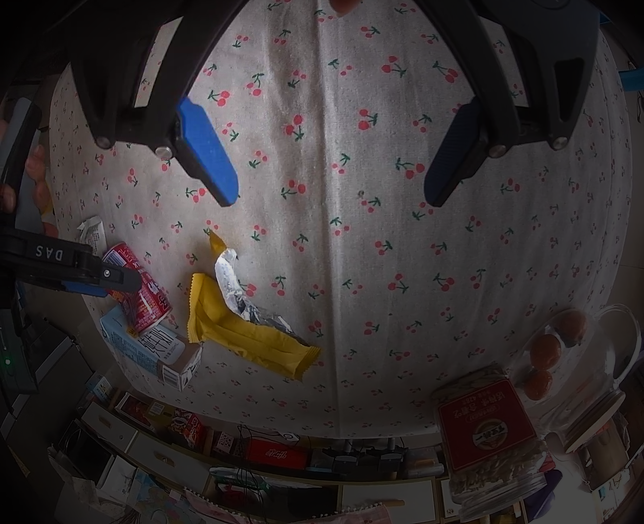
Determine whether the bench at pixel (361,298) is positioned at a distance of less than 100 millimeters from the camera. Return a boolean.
false
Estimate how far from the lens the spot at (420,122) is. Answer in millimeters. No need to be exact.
127 millimeters
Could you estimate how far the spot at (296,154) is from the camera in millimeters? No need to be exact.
144 millimeters
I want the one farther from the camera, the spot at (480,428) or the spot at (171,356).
the spot at (171,356)
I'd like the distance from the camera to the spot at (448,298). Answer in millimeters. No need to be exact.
176 millimeters
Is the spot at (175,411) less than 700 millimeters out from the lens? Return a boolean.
false
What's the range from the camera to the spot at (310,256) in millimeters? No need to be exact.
172 millimeters
